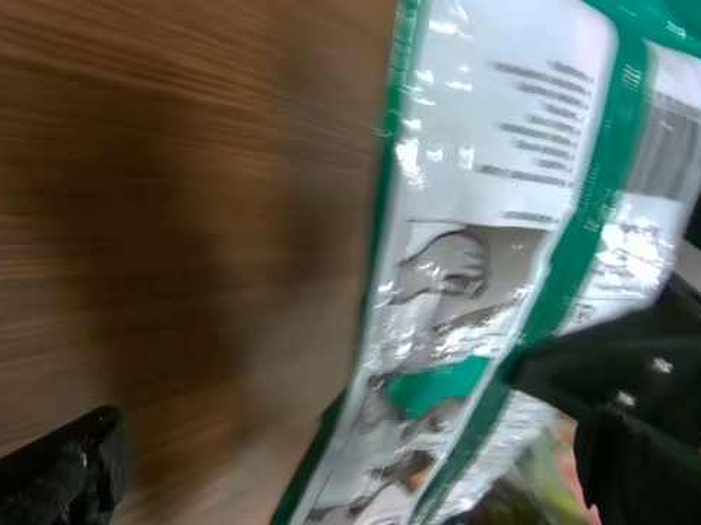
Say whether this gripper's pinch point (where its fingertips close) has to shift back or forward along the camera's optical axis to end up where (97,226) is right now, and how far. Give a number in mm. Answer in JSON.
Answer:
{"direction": "forward", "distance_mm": 66}

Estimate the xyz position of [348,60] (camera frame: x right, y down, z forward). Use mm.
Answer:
(-1, -101, 236)

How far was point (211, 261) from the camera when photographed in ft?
0.665

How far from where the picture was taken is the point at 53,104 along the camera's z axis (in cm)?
14.1

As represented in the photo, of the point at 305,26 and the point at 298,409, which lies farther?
the point at 298,409

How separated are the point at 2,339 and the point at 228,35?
130mm

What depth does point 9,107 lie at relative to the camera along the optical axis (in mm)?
133

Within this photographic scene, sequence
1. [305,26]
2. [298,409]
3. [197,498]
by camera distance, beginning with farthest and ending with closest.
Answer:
[298,409] → [197,498] → [305,26]

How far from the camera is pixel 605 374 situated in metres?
0.173

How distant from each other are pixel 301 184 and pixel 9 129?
0.123 meters

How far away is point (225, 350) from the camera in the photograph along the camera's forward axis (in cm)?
22.4

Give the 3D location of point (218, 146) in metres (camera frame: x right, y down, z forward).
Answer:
(-0.053, -0.046, 0.190)

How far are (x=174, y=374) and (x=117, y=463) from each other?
0.115 metres

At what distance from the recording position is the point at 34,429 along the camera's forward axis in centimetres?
16.3

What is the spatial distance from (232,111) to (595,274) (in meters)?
0.148

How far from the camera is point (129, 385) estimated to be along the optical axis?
18.7cm

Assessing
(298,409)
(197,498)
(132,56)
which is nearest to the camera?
(132,56)

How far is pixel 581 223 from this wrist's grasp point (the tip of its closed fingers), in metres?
0.093

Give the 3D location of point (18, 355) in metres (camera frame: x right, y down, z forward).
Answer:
(-0.106, 0.030, 0.152)

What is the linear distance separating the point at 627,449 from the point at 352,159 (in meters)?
0.205

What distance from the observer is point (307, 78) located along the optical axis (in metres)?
0.218

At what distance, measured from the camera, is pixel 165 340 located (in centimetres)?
19.5

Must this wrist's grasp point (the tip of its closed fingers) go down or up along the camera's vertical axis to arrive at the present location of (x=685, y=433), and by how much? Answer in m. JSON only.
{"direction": "down", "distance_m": 0.036}

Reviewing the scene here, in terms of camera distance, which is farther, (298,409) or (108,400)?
(298,409)

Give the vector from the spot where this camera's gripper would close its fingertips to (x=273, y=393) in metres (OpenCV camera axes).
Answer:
(-0.043, 0.037, 0.165)

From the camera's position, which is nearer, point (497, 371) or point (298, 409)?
point (497, 371)

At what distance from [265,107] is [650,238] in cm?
15.6
